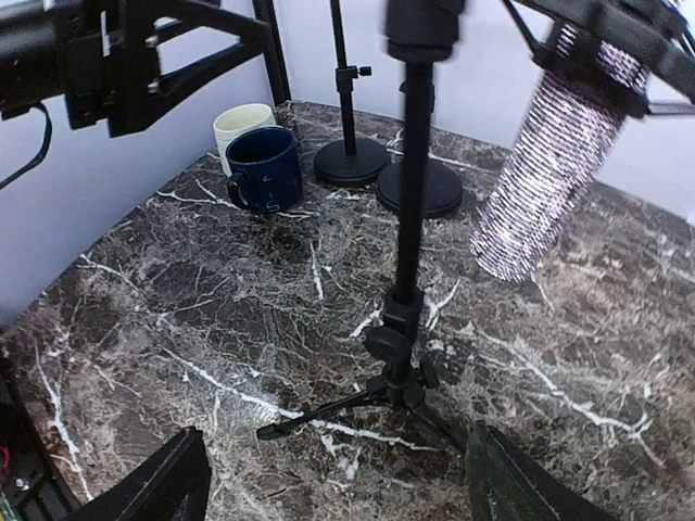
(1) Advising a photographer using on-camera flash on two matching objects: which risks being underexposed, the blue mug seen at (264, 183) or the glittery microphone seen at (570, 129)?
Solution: the blue mug
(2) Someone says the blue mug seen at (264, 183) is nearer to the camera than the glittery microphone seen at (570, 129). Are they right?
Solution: no
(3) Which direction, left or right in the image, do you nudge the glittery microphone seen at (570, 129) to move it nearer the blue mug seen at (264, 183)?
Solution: left
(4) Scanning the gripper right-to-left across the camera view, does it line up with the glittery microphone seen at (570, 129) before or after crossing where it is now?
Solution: before
